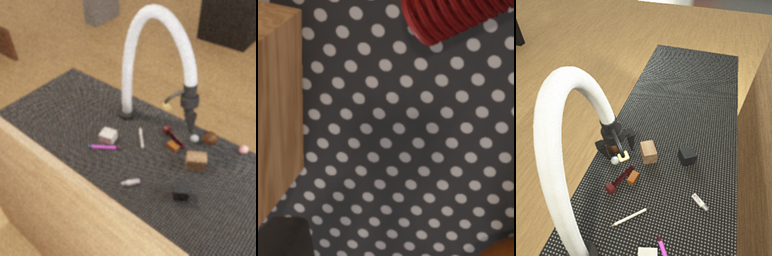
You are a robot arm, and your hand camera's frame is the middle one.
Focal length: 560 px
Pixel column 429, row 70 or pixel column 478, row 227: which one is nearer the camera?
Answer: Pixel column 429, row 70
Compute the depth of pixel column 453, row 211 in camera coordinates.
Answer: 23.7 cm
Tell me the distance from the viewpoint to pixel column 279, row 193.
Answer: 23.0 cm
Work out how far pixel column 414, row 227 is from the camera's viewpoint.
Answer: 24.9 cm
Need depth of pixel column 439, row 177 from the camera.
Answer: 23.0 cm
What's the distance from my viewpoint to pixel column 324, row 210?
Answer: 26.0 cm
